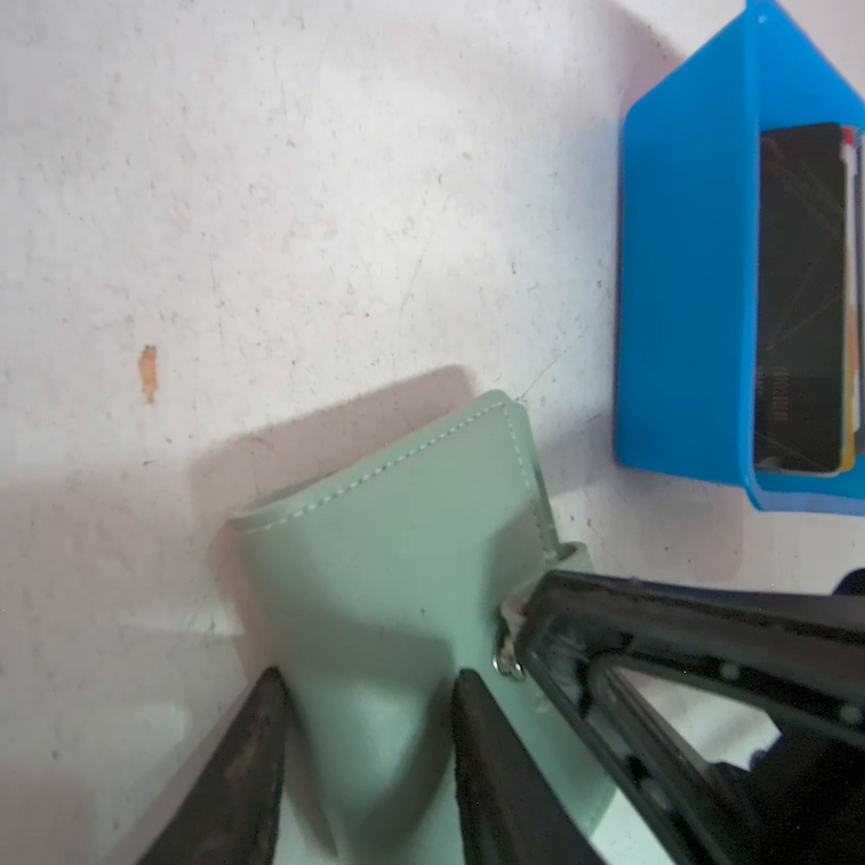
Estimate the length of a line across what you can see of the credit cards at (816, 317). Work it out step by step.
Real size ≈ 9.7 cm
Endpoints: (815, 476), (819, 125)
Size in the image = √((819 - 815)² + (476 - 125)²) = 351 px
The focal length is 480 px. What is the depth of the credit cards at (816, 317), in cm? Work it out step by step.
Depth = focal length · real size / size in the image = 480 · 9.7 / 351 = 13.3 cm
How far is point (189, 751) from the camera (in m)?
0.088
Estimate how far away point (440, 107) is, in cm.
12.3
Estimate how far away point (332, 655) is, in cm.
8.5
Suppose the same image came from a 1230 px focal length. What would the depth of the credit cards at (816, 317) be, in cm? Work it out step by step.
Depth = focal length · real size / size in the image = 1230 · 9.7 / 351 = 34.0 cm
